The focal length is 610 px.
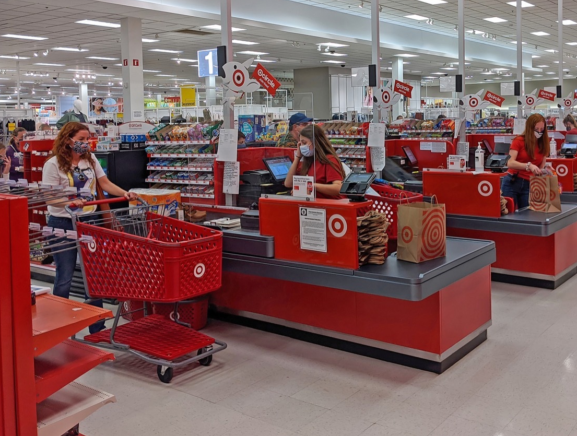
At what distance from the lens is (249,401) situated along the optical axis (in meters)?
3.46

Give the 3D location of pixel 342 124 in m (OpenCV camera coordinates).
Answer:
(0.86, -1.51, 9.70)

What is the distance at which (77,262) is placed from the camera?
5.91 meters

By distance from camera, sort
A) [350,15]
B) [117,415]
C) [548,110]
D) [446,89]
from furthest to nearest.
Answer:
[548,110] → [350,15] → [446,89] → [117,415]

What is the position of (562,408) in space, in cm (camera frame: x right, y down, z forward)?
(147, 102, 324)

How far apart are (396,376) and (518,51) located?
8324 millimetres

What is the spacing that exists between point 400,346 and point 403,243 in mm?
669

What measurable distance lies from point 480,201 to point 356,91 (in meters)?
11.1

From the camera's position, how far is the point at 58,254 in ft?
13.9

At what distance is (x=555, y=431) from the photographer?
118 inches

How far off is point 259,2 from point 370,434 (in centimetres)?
1129

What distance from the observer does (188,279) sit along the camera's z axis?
140 inches

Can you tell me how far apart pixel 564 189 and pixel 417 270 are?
464 cm

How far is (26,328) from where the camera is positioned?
6.46 feet

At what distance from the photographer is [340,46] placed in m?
16.7

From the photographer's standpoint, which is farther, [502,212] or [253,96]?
[253,96]

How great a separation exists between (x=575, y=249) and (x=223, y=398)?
167 inches

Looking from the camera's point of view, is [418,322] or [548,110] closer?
[418,322]

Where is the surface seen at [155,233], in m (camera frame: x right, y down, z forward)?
(-0.93, 0.11, 4.23)

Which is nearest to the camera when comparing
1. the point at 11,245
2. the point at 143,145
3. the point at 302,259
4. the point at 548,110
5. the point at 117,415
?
the point at 11,245

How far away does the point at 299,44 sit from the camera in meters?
16.0

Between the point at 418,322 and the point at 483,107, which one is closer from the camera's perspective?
the point at 418,322

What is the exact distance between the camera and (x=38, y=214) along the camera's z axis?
717cm
